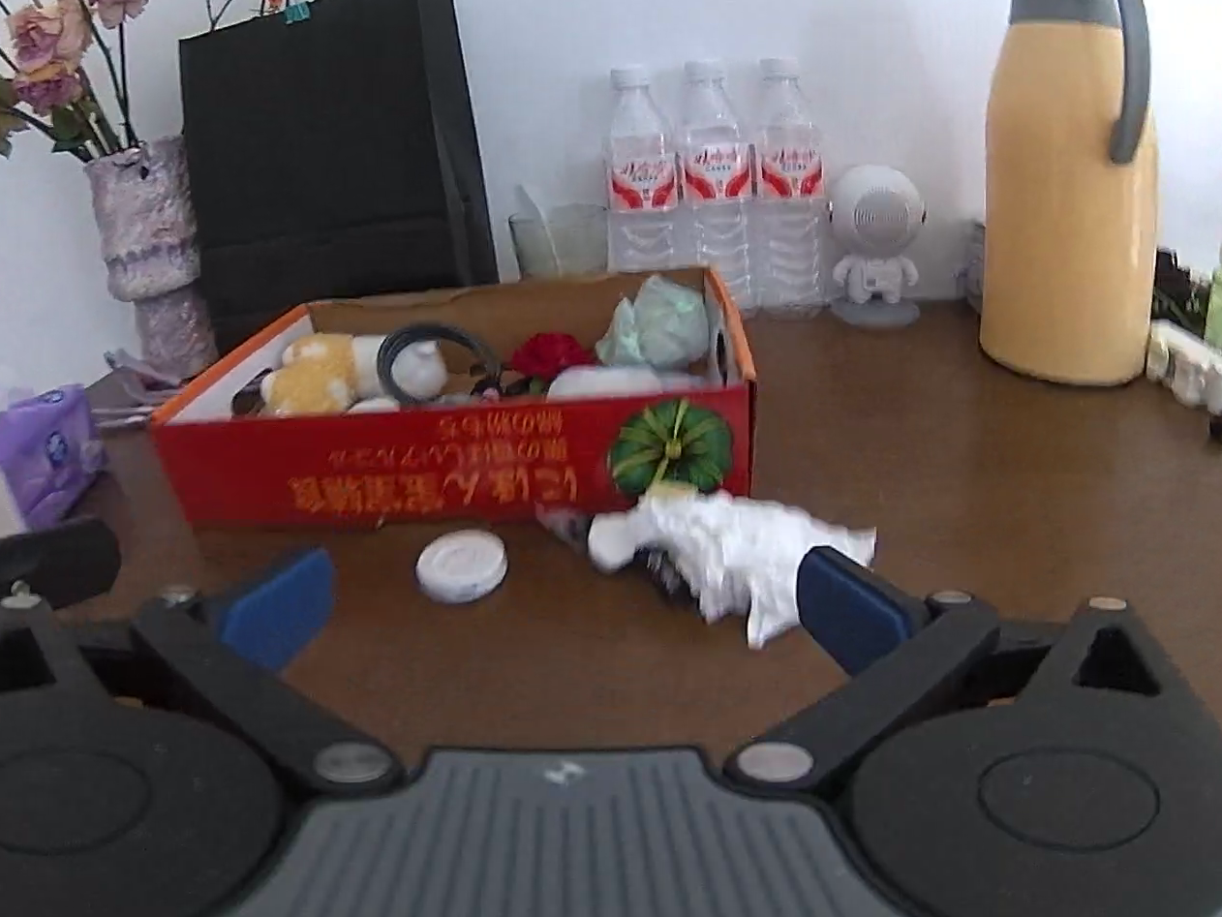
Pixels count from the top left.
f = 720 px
Of the statements the crumpled white tissue is nearer or the white figurine is nearer, regarding closeness to the lens, which one holds?
(A) the white figurine is nearer
(B) the crumpled white tissue is nearer
(B) the crumpled white tissue is nearer
To set a cup down right next to the white figurine, which side of the image should it go on, left or right?
(A) left
(B) right
(B) right
To swap the white round lid and the white figurine, which way should someone at the camera slide the white round lid, right or left?
(A) right
(B) left
(A) right
Assuming the crumpled white tissue and the white figurine were identical in real size, which would cover fewer pixels, the crumpled white tissue or the white figurine?
(A) the crumpled white tissue
(B) the white figurine
(B) the white figurine
If the yellow flask and the crumpled white tissue traded places, would the crumpled white tissue then be on the left or right of the yellow flask in the photo?
(A) left
(B) right
(B) right
Passing an item from the spot of the white round lid to the spot of the crumpled white tissue, which image direction does it move: left or right?
(A) left
(B) right
(B) right
